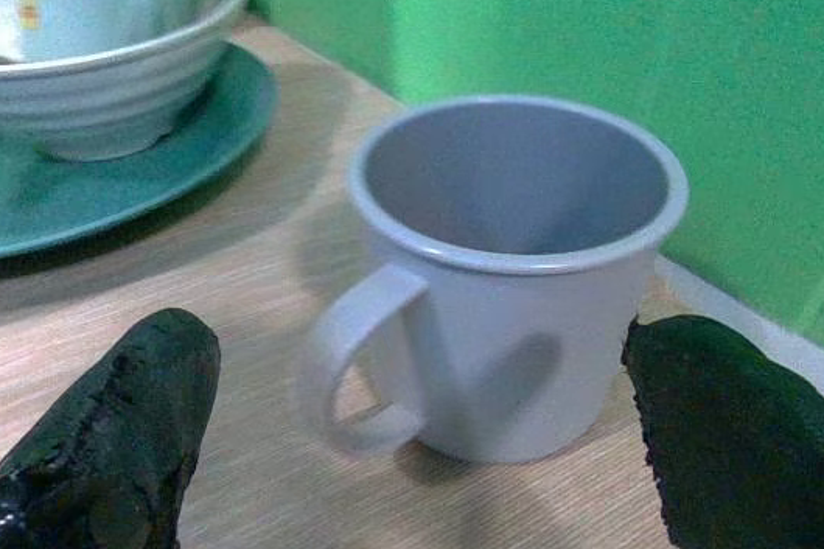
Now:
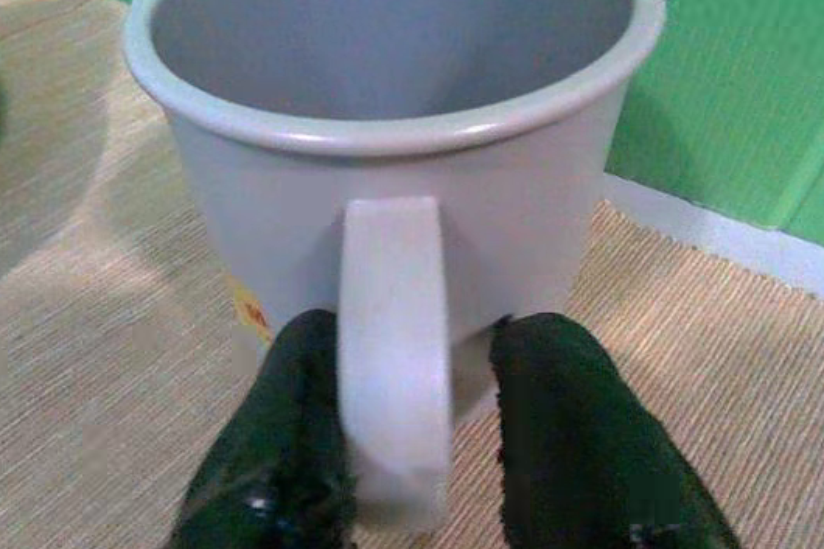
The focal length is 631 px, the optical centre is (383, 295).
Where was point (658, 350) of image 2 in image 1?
hidden
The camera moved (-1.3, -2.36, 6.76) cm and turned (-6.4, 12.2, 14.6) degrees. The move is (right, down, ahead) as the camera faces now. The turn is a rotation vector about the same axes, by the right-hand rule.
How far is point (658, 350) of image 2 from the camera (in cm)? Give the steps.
In image 1: hidden, so can't triangulate
Depth by eye ~ 14.5 cm
